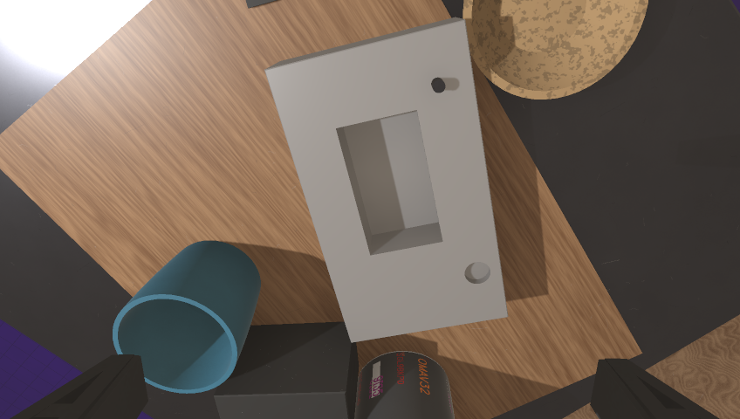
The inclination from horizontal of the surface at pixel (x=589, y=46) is 47 degrees.
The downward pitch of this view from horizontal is 66 degrees.
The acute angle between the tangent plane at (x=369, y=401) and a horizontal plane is 90 degrees.
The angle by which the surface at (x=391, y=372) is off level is 90 degrees.
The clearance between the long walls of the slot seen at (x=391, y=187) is 4 centimeters.
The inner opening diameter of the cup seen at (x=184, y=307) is 7 centimeters.
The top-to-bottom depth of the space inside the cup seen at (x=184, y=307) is 7 centimeters.
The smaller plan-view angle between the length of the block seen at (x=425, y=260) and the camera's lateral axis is 77 degrees.
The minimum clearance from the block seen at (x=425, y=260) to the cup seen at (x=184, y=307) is 6 centimeters.
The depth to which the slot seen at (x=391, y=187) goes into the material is 3 centimeters.
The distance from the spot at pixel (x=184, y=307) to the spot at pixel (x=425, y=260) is 18 centimeters.
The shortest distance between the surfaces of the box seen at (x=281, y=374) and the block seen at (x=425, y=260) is 1 centimeter.
